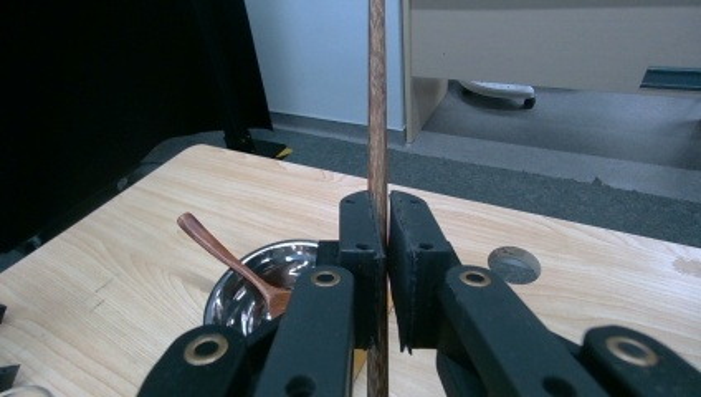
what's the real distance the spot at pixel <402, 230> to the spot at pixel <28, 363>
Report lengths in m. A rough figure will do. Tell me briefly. Approximately 0.43 m.
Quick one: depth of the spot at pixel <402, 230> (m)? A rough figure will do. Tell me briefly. About 0.08 m from the camera.
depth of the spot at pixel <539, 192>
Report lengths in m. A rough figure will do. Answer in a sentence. I'd say 1.30 m.
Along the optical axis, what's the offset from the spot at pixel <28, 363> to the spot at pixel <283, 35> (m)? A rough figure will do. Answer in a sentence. It's 1.28 m farther away.
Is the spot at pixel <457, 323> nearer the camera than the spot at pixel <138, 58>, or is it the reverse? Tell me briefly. The spot at pixel <457, 323>.
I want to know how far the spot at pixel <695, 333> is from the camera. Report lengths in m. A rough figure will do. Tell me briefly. Roughly 0.29 m.
